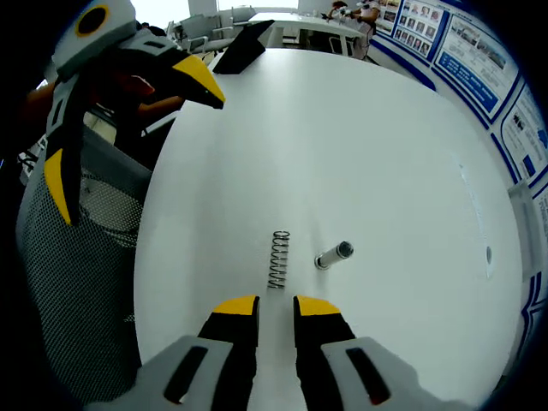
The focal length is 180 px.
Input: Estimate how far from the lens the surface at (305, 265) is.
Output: Approximately 6.4 in.
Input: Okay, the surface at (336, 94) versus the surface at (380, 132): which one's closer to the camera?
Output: Should be the surface at (380, 132).
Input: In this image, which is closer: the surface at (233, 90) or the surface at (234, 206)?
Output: The surface at (234, 206) is the nearer one.
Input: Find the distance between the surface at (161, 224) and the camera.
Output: 6.8 in.
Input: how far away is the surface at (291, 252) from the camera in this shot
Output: Maybe 6.6 in.
